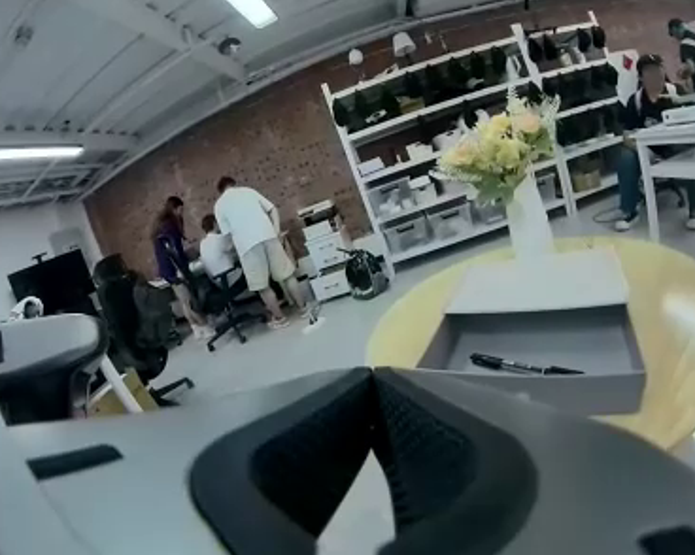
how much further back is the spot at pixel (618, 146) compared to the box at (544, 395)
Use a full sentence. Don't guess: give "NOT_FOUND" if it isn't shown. The additional distance from the camera to the spot at pixel (618, 146), beyond the box at (544, 395), is 6 feet.
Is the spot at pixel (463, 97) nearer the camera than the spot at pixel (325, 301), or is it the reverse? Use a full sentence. In this photo, of the spot at pixel (463, 97) and the spot at pixel (325, 301), the one closer to the camera is the spot at pixel (463, 97).
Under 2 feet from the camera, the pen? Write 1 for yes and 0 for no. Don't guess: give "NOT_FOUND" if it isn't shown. 1
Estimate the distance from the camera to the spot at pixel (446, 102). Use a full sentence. The z-distance from the camera to the spot at pixel (446, 102) is 7 feet.
